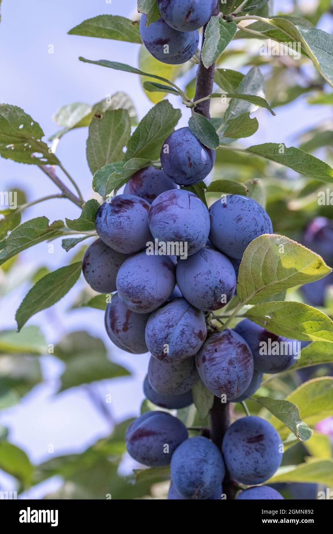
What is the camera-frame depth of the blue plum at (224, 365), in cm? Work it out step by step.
Edges: (227, 328), (227, 401)
Physical size across the line of sight ≈ 4.0 cm
Size in pixels = 401 − 328 = 73 px
Focal length ≈ 1550 px
Depth = focal length × physical size / size in pixels = 1550 × 4.0 / 73 = 84.9 cm
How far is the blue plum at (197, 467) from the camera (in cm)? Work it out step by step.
Edges: (197, 436), (197, 499)
Physical size across the line of sight ≈ 3.5 cm
Size in pixels = 499 − 436 = 63 px
Depth = focal length × physical size / size in pixels = 1550 × 3.5 / 63 = 86.1 cm
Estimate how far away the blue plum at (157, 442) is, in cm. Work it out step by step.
Edges: (125, 437), (188, 437)
Physical size across the line of sight ≈ 3.6 cm
Size in pixels = 188 − 125 = 63 px
Depth = focal length × physical size / size in pixels = 1550 × 3.6 / 63 = 88.6 cm
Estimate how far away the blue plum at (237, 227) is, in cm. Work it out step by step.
Edges: (239, 195), (239, 260)
Physical size across the line of sight ≈ 3.6 cm
Size in pixels = 260 − 195 = 65 px
Depth = focal length × physical size / size in pixels = 1550 × 3.6 / 65 = 85.8 cm
